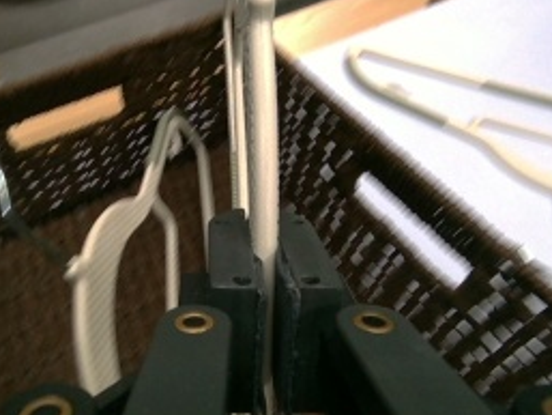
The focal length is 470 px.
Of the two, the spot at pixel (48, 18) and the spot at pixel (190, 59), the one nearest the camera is the spot at pixel (190, 59).
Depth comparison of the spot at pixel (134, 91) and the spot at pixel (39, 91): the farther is the spot at pixel (134, 91).
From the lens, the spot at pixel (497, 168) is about 427 millimetres away.
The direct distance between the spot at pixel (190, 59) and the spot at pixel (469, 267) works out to 221 millimetres.
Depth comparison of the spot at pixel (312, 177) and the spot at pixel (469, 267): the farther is the spot at pixel (312, 177).
